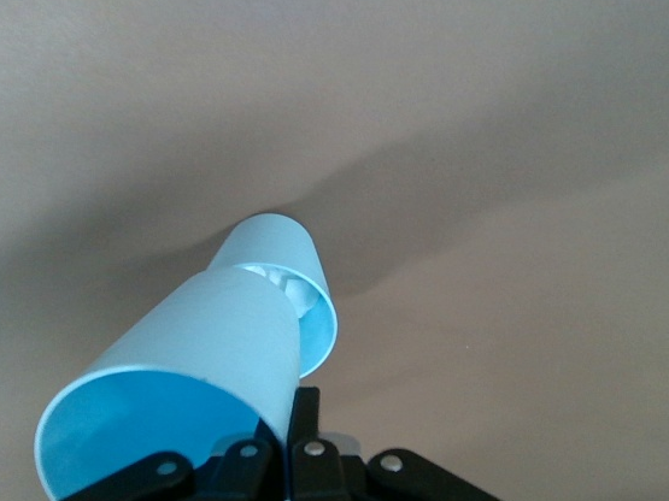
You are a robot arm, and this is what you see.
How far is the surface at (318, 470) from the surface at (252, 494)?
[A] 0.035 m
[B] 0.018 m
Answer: [B] 0.018 m
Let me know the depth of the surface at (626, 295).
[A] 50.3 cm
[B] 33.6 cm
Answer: [B] 33.6 cm
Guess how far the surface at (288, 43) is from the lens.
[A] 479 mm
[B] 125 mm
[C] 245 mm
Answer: [C] 245 mm
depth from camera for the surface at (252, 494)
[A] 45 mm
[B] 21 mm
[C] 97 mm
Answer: [C] 97 mm
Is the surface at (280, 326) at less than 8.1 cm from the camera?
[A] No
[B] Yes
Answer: [A] No
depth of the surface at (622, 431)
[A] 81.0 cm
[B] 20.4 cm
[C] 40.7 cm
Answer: [C] 40.7 cm
